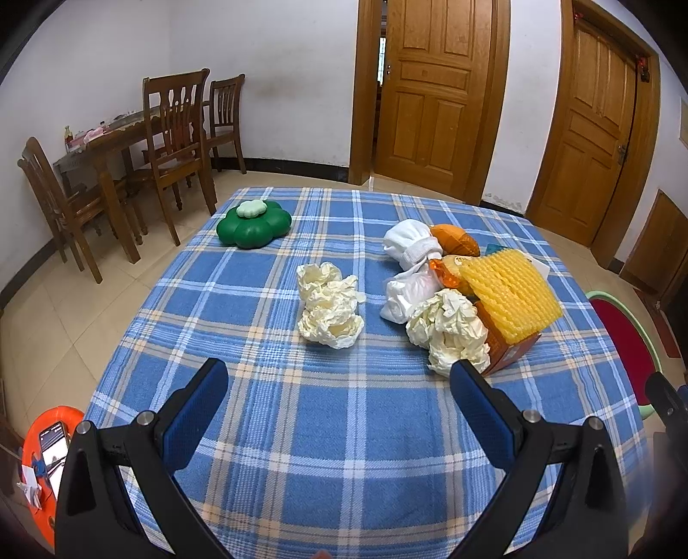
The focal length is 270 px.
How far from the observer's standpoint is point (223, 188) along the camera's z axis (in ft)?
6.162

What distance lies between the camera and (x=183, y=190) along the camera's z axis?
1911 millimetres

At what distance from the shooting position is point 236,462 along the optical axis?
0.436 ft

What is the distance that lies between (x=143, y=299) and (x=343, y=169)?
1.611 metres

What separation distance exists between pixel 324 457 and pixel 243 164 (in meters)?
2.387

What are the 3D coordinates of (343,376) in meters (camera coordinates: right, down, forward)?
(0.002, 0.068, 0.188)

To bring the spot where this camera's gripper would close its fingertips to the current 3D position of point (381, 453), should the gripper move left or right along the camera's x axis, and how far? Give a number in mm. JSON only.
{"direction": "right", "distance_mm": 26}

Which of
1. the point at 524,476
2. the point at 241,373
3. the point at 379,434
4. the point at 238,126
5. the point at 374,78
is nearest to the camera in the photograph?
the point at 524,476

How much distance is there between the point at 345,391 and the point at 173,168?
4.786 ft

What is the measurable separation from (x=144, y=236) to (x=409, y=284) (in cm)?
178.5

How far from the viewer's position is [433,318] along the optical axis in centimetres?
18.4

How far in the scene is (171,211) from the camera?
1.592 meters

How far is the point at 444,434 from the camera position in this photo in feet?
0.497

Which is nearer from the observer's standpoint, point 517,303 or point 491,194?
point 517,303

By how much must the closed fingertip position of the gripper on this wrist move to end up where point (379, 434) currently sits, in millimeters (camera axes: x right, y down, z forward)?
(26, 65, 24)

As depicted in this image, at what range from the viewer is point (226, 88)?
1.615 m

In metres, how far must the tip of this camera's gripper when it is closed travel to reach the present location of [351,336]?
0.065

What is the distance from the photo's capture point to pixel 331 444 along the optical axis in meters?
0.149

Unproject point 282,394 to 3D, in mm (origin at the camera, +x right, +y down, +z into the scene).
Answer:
(-42, 79, 174)

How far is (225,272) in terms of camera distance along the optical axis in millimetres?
268

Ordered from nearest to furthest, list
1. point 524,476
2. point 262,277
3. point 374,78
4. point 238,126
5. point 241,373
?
1. point 524,476
2. point 241,373
3. point 262,277
4. point 374,78
5. point 238,126

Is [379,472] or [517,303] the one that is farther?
[517,303]

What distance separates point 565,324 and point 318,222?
0.346 meters

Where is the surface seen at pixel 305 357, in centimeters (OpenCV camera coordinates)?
(-2.8, 5.7, 19.9)

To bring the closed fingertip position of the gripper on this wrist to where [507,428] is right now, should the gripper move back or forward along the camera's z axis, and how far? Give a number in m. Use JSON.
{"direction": "back", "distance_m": 0.072}

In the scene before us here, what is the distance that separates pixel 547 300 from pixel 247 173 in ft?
7.854

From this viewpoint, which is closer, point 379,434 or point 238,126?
point 379,434
